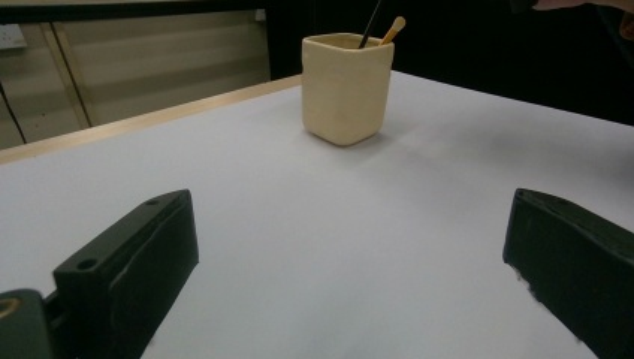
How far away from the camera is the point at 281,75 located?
1.507 meters

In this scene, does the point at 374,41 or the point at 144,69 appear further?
the point at 144,69

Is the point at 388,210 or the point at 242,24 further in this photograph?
the point at 242,24

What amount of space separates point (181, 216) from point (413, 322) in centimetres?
16.5

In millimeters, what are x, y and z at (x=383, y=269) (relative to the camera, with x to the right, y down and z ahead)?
(47, 64, 230)

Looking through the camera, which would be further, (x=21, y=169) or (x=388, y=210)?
(x=21, y=169)

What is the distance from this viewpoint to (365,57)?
32.7 centimetres

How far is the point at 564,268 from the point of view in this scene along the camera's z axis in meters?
0.064

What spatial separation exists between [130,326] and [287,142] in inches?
12.98

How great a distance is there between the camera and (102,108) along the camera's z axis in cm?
133.8

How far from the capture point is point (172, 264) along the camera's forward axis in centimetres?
8.1

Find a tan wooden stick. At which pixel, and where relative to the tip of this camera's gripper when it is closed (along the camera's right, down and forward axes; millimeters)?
[392,29], offset (72, -172, 239)

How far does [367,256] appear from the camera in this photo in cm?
24.0

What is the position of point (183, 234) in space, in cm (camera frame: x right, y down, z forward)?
(-3.5, 1.4, 8.5)

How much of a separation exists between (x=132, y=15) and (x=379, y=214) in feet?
3.482

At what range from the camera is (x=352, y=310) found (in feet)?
0.664

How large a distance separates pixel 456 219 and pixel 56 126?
1488 millimetres

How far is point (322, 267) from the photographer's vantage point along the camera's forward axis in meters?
0.230
